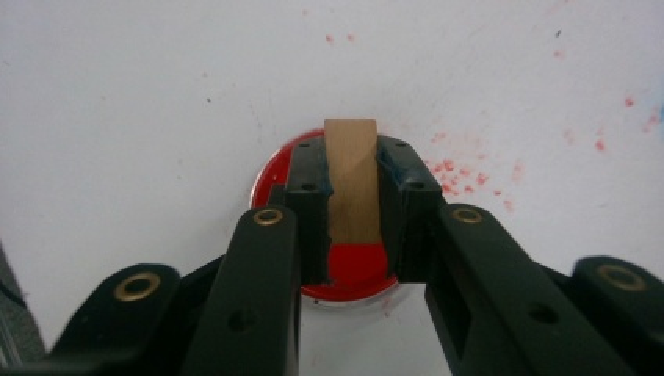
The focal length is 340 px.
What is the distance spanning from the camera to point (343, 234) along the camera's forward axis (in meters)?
0.10

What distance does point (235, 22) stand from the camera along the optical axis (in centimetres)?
19.6

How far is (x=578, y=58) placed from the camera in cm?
17.5

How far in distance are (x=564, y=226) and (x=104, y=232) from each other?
8.46 inches

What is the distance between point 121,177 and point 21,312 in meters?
0.07

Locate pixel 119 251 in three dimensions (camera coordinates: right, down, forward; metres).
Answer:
(-0.101, 0.030, 0.161)

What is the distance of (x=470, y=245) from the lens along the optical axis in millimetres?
69

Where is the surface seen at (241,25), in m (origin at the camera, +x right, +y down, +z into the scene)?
(-0.052, -0.094, 0.196)

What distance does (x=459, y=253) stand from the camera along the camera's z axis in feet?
0.22

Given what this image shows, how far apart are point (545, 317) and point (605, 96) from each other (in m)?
0.17

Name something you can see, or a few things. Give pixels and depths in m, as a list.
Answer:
- small wooden block (351, 182): 0.103 m

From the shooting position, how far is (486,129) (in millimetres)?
167

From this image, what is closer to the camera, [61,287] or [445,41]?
[61,287]

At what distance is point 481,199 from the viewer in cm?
15.7

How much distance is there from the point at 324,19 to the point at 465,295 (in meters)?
0.18

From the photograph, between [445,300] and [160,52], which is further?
[160,52]

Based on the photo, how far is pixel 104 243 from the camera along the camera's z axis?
0.533ft

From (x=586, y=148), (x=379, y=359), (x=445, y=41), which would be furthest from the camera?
(x=445, y=41)
